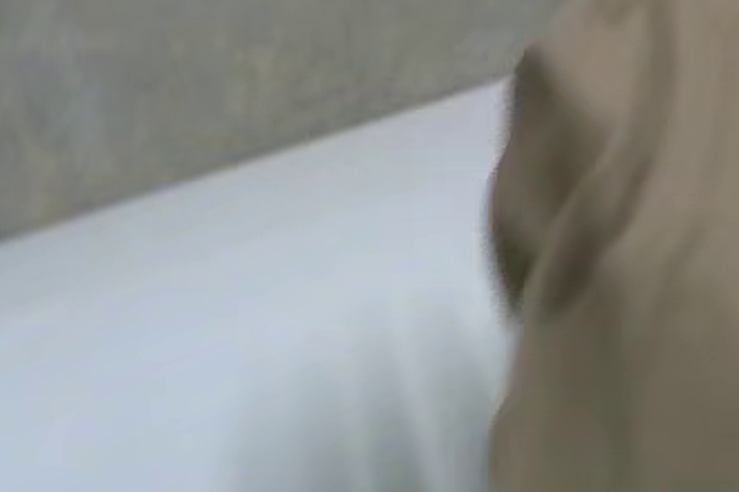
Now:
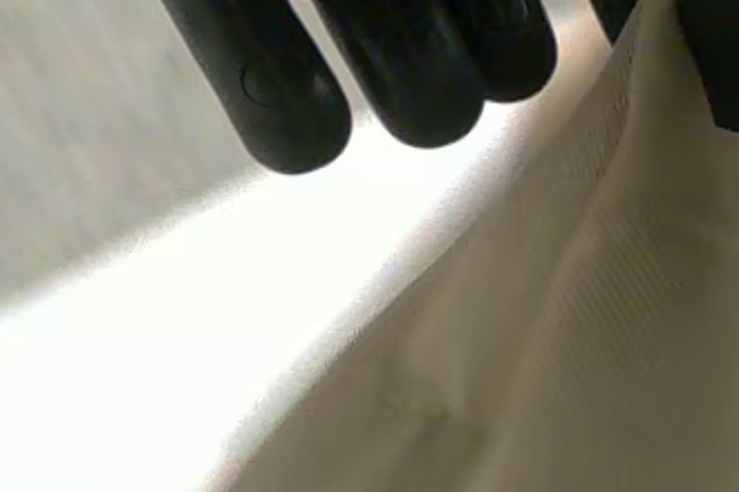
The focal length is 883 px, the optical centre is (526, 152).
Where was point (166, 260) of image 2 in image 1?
[331, 175]
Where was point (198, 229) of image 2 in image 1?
[360, 152]
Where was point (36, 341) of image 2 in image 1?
[206, 226]
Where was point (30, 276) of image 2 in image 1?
[196, 167]
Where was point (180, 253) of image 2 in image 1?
[345, 171]
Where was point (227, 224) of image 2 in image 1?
[391, 152]
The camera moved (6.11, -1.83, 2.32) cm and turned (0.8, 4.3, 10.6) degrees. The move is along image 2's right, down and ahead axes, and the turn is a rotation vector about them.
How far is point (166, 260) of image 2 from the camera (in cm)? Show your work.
Same point in image 1: (331, 175)
Lens distortion: small
Without the rotation = (331, 175) rotated by (-0.8, -4.3, -10.6) degrees = (269, 230)
Parallax in x = 269 − 166 = 103 px
Pixels from centre = 269 − 526 = -257 px
Depth = (focal length × move right − pixels from centre × move ahead) ÷ parallax = (883 × 6.11 − (-257) × 2.32) ÷ 103 = (5395.13 − (-596.24)) ÷ 103 = 5991.37 ÷ 103 = 58.2 cm
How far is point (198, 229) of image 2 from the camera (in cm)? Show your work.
Same point in image 1: (360, 152)
Lens distortion: small
Without the rotation = (360, 152) rotated by (-0.8, -4.3, -10.6) degrees = (295, 202)
Parallax in x = 295 − 198 = 97 px
Pixels from centre = 295 − 526 = -231 px
Depth = (focal length × move right − pixels from centre × move ahead) ÷ parallax = (883 × 6.11 − (-231) × 2.32) ÷ 97 = (5395.13 − (-535.92)) ÷ 97 = 5931.05 ÷ 97 = 61.1 cm
